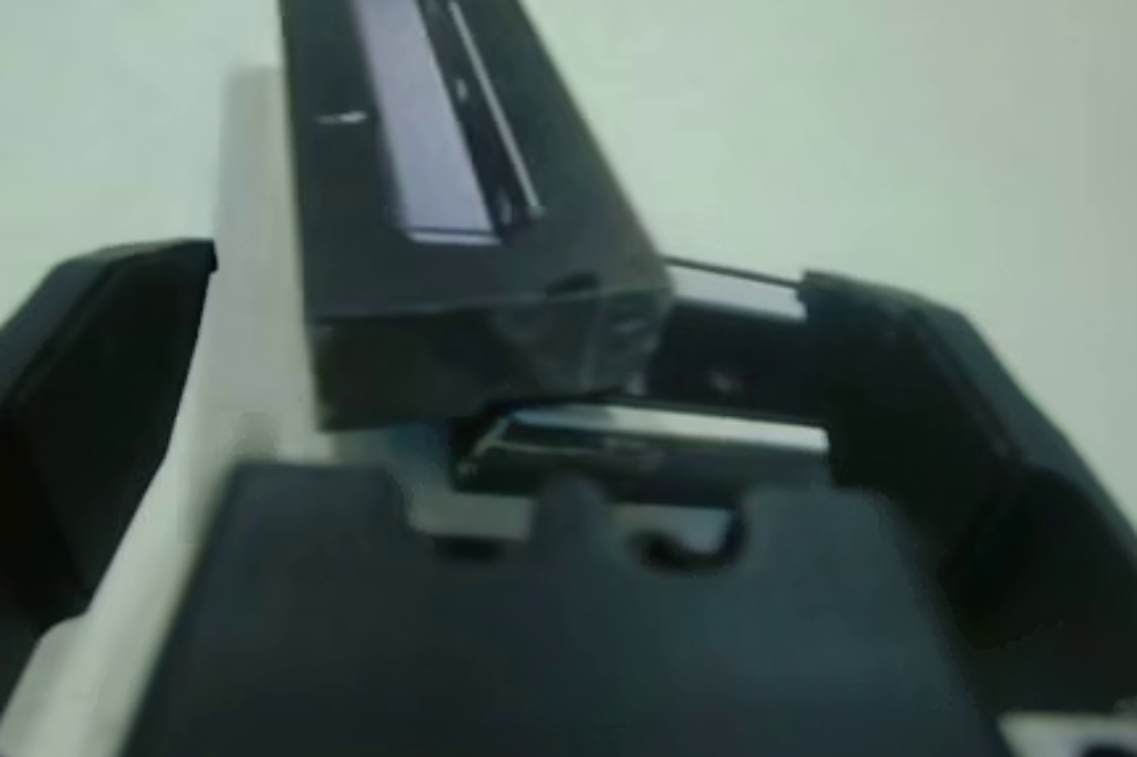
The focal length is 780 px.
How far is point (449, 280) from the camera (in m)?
0.112
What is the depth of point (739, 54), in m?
0.291
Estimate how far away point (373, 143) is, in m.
0.132
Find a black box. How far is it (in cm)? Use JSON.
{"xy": [484, 267], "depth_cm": 11.5}
